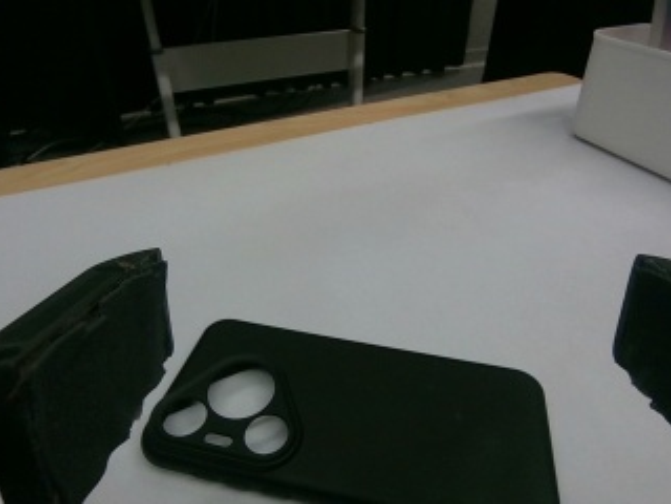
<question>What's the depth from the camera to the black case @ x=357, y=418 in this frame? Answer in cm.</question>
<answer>Roughly 19.0 cm</answer>
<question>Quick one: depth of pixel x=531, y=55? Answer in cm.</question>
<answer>Roughly 133.9 cm</answer>
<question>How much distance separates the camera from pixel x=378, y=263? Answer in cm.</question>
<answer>Roughly 28.9 cm</answer>
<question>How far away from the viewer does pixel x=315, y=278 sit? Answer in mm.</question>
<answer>Roughly 277 mm</answer>
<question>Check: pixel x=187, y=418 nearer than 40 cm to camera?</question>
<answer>Yes</answer>
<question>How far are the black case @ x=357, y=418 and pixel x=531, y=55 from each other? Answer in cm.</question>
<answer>Roughly 144.5 cm</answer>
